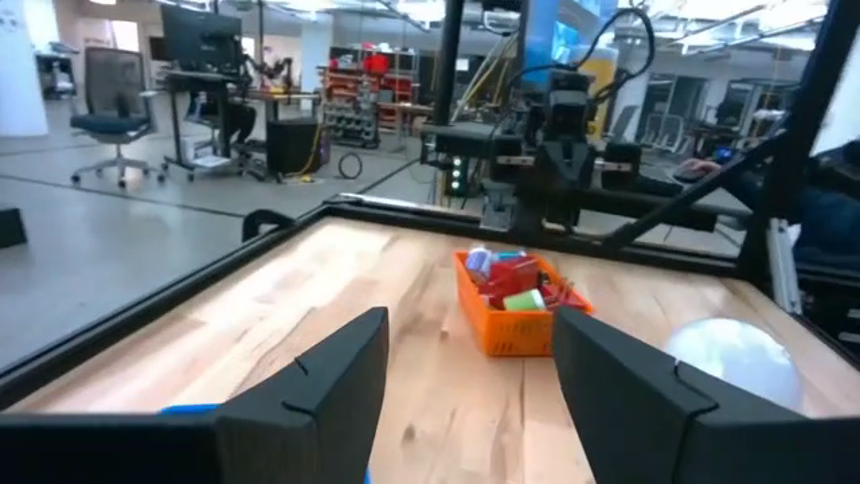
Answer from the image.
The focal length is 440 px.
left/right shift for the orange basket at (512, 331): right by 6.3 cm
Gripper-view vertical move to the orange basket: down
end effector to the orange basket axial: 26.2 cm
